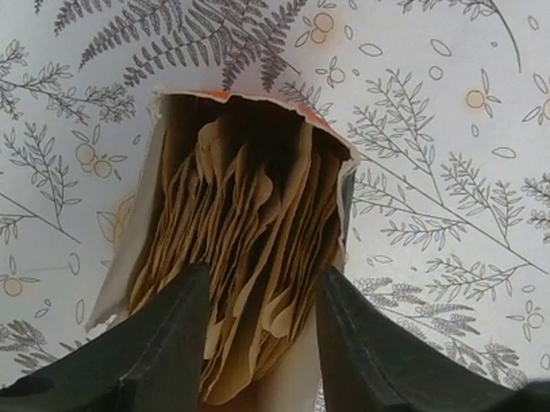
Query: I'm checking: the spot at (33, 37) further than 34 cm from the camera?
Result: No
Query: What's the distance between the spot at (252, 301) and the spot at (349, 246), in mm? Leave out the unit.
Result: 122
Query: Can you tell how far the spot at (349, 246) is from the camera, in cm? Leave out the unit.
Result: 28.2
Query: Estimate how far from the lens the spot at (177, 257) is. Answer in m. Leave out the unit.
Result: 0.163
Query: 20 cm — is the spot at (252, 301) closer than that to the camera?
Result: Yes
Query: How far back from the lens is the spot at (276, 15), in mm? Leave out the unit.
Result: 258
